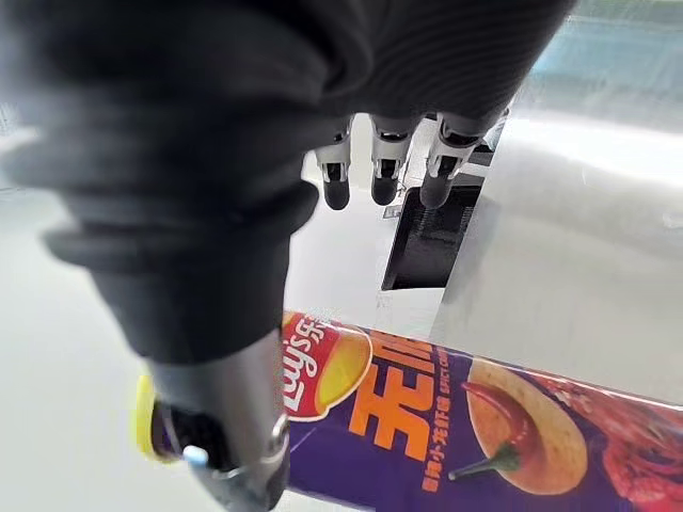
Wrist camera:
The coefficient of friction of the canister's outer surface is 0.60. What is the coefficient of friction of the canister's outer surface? It is 0.60
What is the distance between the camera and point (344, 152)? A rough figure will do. It's roughly 7 in from the lens.
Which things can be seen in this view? Robotic fingers, a snack canister, a black tray-like object and a pale surface
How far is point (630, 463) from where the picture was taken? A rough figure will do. About 4 in from the camera.
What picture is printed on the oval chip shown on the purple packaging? A red chili pepper with a green stem is printed over the chip.
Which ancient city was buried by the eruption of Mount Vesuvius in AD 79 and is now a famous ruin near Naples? The city was Pompeii.
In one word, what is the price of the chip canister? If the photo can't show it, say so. Unknown
